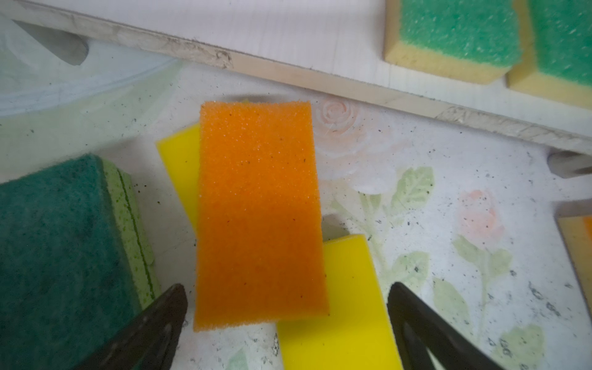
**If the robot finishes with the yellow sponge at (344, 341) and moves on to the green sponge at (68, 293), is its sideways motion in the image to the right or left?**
left

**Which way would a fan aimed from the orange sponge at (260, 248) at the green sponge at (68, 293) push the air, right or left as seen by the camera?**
left

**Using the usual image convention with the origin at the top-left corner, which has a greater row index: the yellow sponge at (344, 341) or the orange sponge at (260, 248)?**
the yellow sponge

